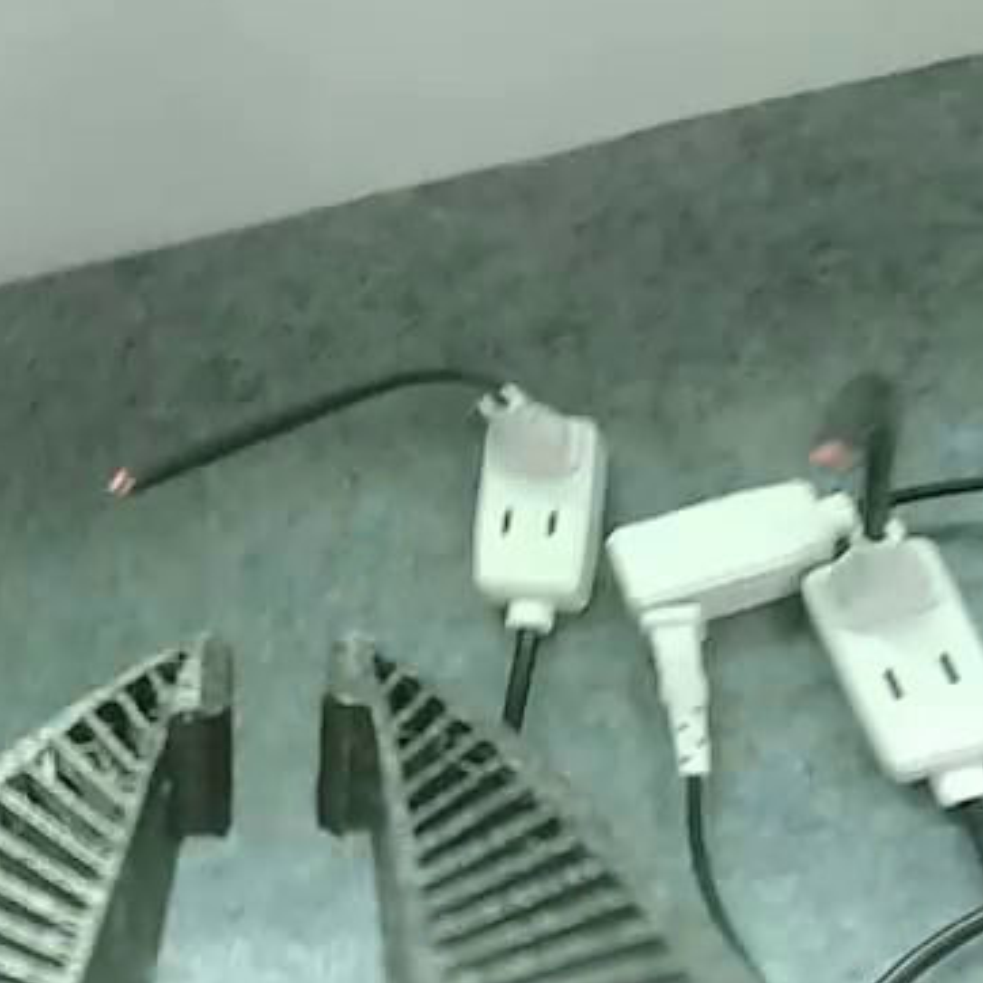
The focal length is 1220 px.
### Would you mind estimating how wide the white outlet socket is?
1.3 inches wide.

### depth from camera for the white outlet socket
It's roughly 12.4 inches from the lens.

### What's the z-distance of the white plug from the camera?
11.2 inches, roughly.

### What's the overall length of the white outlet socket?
Best guess, 2.3 inches.

